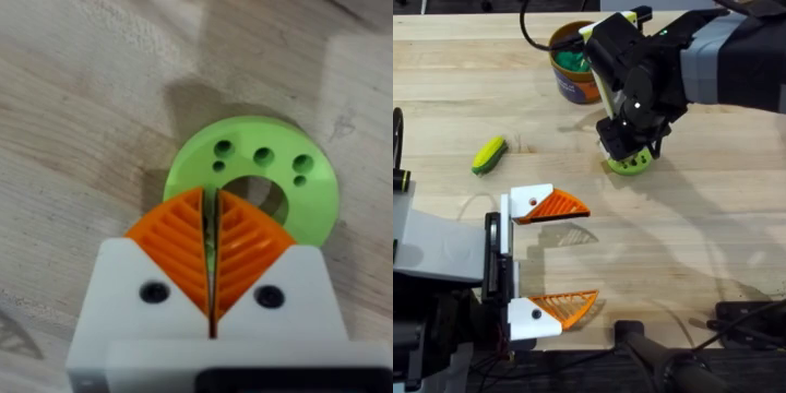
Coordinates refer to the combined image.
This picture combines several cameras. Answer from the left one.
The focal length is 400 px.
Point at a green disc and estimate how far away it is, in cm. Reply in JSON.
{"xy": [286, 180], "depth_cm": 21.4}
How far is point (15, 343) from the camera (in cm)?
26.7
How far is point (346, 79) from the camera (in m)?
0.205
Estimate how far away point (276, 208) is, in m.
0.232
